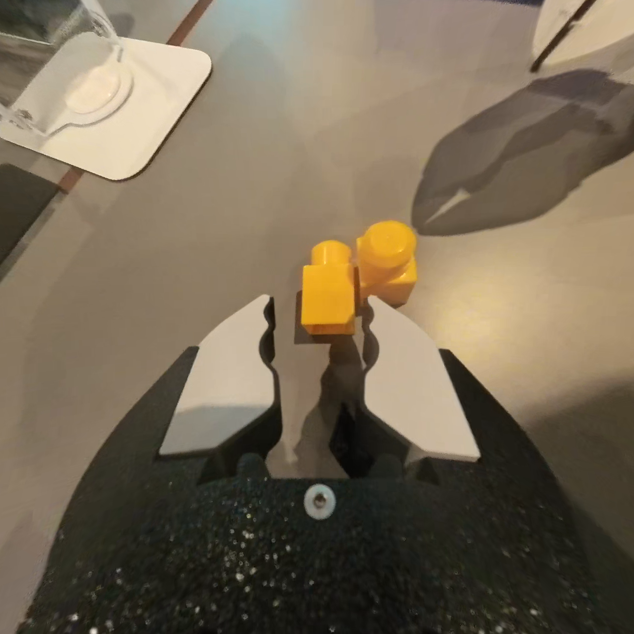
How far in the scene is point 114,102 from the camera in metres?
0.274

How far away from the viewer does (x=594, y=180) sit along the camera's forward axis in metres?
0.182

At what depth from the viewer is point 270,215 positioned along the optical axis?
218 mm

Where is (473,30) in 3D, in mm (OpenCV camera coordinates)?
(137, -251, 233)

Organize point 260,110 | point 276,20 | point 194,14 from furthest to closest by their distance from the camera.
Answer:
point 194,14, point 276,20, point 260,110

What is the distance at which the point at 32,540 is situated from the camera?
7.01 inches

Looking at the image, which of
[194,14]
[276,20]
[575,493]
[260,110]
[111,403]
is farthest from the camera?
[194,14]

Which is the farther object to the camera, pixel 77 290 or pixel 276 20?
pixel 276 20

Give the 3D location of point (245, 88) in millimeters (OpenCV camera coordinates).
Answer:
(-71, -225, 261)

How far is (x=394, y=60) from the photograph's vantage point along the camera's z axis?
23.9 cm

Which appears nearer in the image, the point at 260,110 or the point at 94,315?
the point at 94,315

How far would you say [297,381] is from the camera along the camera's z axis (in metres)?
0.179

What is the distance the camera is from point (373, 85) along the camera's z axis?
0.774 feet

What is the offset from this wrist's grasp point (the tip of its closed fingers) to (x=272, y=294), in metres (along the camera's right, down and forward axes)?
(-0.034, -0.008, 0.055)

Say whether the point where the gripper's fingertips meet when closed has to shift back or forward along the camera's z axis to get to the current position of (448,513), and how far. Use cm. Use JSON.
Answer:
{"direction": "back", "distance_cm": 9.6}

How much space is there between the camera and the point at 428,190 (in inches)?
7.91

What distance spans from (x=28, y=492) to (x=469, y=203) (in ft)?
1.230

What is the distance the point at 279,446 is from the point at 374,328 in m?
0.114

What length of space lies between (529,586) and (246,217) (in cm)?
23.7

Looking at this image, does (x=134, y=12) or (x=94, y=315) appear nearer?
(x=94, y=315)

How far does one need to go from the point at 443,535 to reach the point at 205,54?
0.412m

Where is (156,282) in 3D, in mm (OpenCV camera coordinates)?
(-132, -28, 218)

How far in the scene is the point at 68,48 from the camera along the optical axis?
320 mm

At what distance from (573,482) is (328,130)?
29.5 cm

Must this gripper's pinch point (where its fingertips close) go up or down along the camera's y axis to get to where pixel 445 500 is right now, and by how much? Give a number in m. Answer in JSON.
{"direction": "down", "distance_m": 0.044}

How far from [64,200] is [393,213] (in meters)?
0.312

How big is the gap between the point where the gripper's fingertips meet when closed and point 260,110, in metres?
0.220
